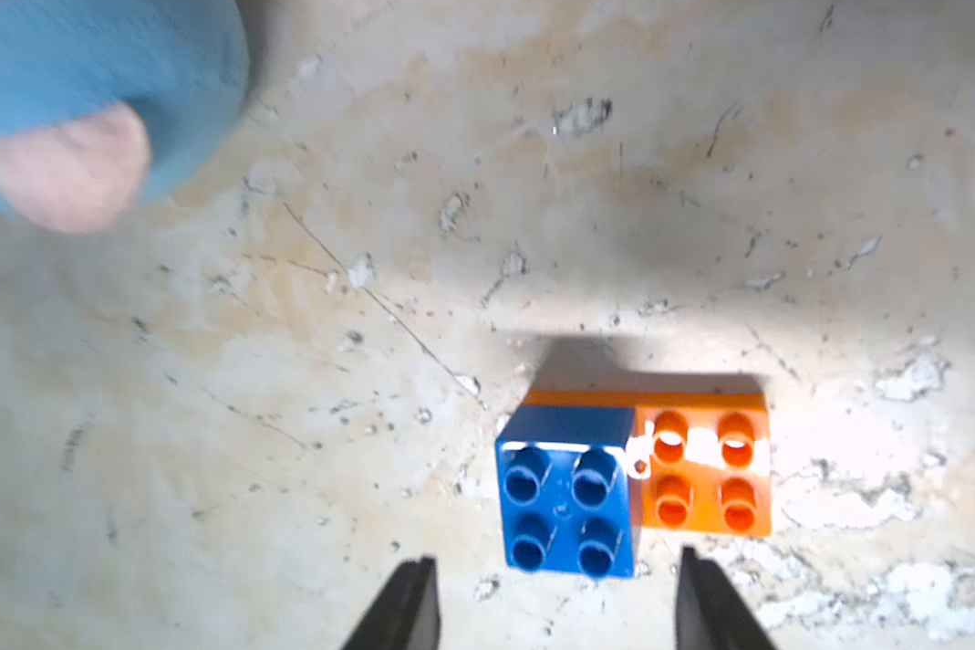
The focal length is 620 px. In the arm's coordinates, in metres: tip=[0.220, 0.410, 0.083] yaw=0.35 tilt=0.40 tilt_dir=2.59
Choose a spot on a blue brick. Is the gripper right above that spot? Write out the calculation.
Blue brick: at (568, 496)
Where the gripper would land: (584, 461)
Gap right in the picture ≈ -0.003 m
Gap up in the picture ≈ -0.008 m
Picture right, in the arm's axes = (cos(yaw), sin(yaw)) = (cos(0.35), sin(0.35)) = (0.939, 0.343)
Picture up, in the arm's axes = (-sin(yaw), cos(yaw)) = (-0.343, 0.939)
Move = gap right × picture right + gap up × picture up = -0.003 × (0.939, 0.343) + (-0.008) × (-0.343, 0.939) = (0.000, -0.009) m
New position = tip + move = (0.220, 0.410) + (0.000, -0.009) = (0.220, 0.401) m
Distance to move = √(0.000² + (-0.009)²) = 0.009 m
Lined up (within 0.02 m)? 0.009 < 0.02, so yes
